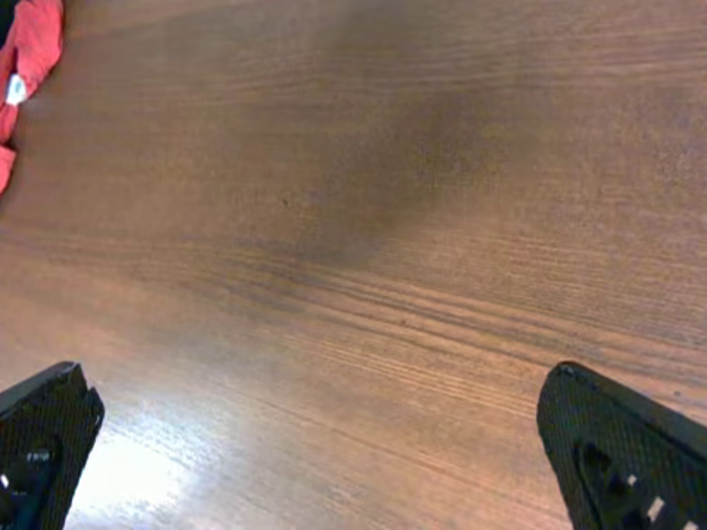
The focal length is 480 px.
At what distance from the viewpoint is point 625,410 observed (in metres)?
0.075

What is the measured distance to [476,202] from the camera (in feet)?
1.010

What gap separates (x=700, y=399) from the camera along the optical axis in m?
0.241

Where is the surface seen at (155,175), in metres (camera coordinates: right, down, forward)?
(-0.192, -0.086, 0.448)

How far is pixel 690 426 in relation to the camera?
7.0cm

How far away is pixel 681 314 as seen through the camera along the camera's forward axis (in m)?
0.251

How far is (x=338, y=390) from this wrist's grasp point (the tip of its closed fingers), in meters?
0.231

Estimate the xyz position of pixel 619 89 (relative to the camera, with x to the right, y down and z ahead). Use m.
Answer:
(0.153, -0.102, 0.286)

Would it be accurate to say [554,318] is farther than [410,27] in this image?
No

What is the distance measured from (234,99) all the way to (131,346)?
24.1 cm

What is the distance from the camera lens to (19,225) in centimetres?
53.6

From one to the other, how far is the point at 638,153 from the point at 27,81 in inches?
26.07

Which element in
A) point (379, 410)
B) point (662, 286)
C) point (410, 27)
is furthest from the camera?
point (410, 27)

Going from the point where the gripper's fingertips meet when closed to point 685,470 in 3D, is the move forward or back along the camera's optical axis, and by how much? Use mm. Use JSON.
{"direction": "back", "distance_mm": 30}

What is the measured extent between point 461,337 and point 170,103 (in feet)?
1.191

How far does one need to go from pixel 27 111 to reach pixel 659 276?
70.1 centimetres

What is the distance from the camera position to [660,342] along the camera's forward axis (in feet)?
0.827

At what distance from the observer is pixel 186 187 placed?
16.78 inches

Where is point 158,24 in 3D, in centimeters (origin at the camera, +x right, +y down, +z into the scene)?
(-21.2, -26.2, 50.0)

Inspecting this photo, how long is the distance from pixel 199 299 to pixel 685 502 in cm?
36.7

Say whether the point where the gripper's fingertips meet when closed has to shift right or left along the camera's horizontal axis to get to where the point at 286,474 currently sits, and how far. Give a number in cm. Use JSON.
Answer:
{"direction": "left", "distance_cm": 3.8}

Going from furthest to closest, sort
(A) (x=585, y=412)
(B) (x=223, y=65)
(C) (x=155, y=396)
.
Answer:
(B) (x=223, y=65)
(C) (x=155, y=396)
(A) (x=585, y=412)

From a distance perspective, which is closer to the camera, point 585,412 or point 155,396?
point 585,412

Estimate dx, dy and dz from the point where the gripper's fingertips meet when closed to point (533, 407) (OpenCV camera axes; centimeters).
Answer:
(10.6, 4.3, 17.5)

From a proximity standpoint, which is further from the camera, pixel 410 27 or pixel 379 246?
pixel 410 27

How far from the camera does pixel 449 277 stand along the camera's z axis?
305 millimetres

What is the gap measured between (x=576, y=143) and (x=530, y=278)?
85mm
